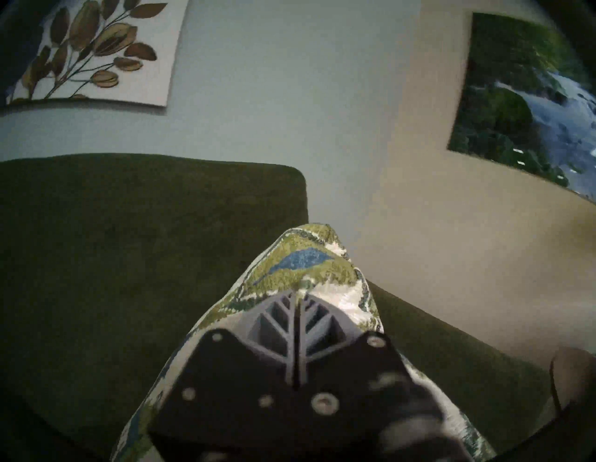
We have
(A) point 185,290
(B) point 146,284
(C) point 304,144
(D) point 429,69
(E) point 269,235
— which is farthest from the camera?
(D) point 429,69

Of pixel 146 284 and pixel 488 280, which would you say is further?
pixel 488 280

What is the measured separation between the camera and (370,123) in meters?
1.13

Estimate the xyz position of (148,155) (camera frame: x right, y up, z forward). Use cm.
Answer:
(-25.5, 13.2, 35.7)

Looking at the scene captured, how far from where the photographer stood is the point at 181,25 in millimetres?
472

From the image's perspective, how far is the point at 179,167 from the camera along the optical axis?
0.37m

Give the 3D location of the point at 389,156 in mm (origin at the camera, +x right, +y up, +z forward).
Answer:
(558, 454, 1322)

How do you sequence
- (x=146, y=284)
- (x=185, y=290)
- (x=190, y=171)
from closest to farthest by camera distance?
(x=146, y=284), (x=185, y=290), (x=190, y=171)

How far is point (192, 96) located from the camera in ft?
1.96

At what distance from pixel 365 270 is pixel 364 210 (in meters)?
0.43

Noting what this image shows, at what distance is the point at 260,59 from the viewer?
0.67 metres

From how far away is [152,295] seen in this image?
315mm

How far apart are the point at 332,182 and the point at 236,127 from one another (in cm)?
57.0

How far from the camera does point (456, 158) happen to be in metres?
1.06

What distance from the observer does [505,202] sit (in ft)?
2.99

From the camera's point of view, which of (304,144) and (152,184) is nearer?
(152,184)

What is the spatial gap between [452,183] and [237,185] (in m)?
1.14

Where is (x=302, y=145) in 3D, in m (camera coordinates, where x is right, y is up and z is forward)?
(0.024, 0.359, 0.924)

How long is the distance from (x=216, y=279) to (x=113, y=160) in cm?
25.2

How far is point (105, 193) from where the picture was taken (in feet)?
0.93

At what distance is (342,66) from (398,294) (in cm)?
128.5

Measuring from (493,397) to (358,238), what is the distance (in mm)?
1301
